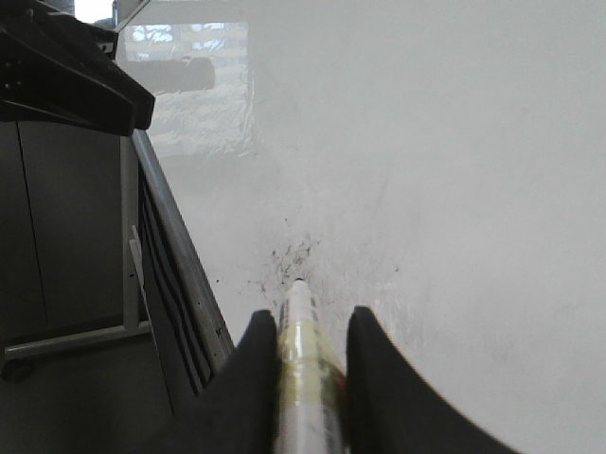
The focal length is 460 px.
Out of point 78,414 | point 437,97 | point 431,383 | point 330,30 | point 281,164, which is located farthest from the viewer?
point 78,414

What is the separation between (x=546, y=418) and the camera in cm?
20.9

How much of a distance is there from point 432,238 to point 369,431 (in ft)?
0.742

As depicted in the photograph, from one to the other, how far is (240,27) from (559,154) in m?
0.385

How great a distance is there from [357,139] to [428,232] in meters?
0.103

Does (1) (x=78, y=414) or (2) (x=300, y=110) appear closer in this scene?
(2) (x=300, y=110)

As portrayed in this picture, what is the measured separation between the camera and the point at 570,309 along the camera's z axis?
0.224 m

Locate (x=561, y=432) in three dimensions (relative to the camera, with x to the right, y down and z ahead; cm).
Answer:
(11.1, 9.4, 20.4)

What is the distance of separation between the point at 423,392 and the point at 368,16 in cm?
38.8

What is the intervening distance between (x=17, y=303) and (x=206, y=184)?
82.6cm

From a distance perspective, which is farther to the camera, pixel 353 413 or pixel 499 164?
pixel 499 164

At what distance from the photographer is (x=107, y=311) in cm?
113.1

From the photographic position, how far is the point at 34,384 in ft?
3.669

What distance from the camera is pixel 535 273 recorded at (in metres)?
0.240

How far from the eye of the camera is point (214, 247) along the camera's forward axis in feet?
1.266

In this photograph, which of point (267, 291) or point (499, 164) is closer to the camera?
point (499, 164)

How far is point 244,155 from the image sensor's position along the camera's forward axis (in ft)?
1.383

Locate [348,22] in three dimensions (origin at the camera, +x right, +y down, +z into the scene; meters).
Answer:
(0.037, -0.174, 0.417)

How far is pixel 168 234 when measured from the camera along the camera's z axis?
418 mm

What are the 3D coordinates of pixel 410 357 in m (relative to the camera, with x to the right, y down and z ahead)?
(0.057, 0.077, 0.256)

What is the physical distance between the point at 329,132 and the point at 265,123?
3.14 inches

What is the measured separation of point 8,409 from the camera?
1.070m

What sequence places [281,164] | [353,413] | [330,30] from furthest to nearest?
[330,30], [281,164], [353,413]
